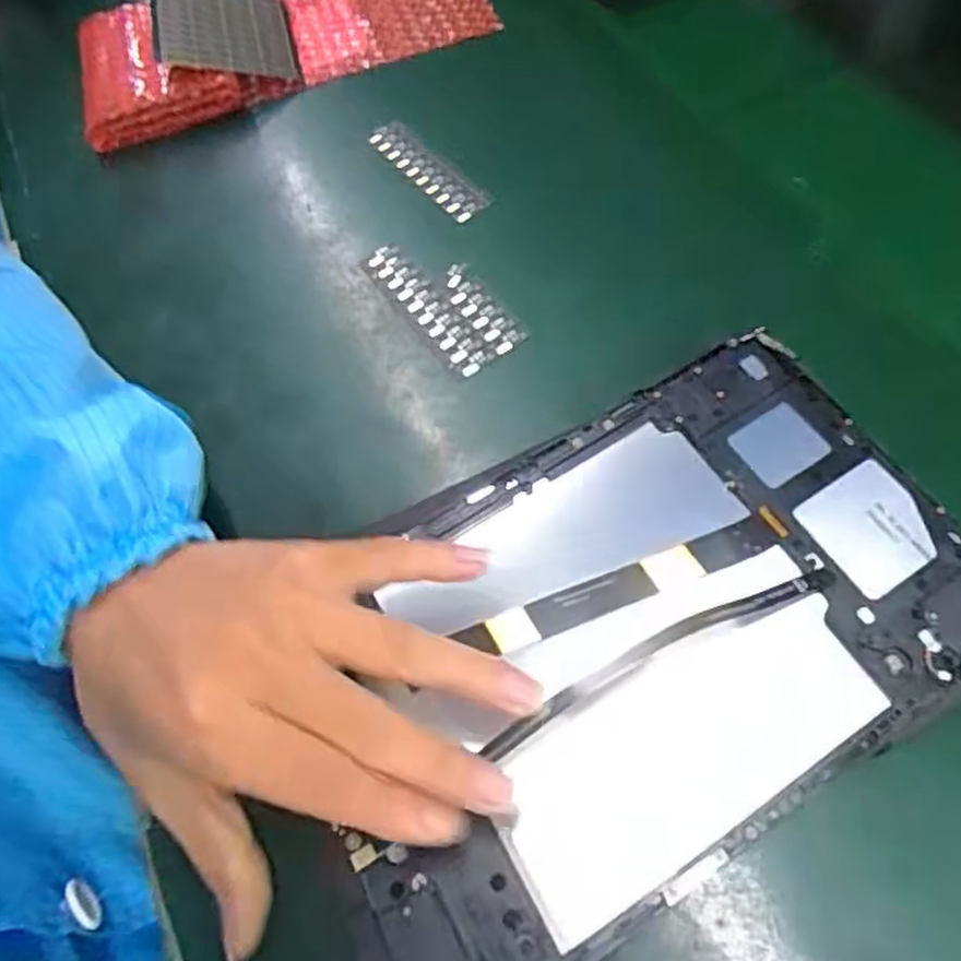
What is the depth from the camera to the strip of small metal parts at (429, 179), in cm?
45.9
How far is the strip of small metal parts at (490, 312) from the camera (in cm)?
39.4
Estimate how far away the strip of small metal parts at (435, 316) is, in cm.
40.5
